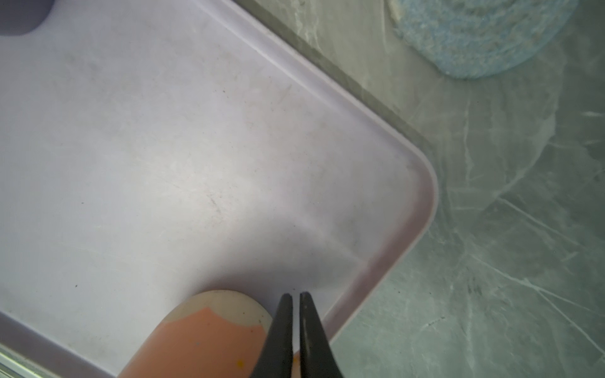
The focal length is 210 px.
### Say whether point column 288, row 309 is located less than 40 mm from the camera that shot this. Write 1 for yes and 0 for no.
0

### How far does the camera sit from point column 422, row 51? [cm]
12 cm

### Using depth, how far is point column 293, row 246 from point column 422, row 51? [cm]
13 cm

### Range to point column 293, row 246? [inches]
6 in

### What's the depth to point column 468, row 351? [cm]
16 cm

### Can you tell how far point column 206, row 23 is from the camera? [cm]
12 cm

